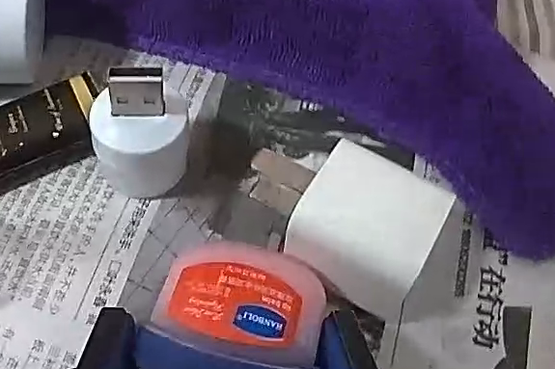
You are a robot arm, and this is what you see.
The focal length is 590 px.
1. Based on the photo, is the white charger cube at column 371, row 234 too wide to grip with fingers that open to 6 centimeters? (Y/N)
N.
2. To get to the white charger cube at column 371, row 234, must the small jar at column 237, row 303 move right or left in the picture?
Right.
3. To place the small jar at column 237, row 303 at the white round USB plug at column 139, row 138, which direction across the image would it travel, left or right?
Left.
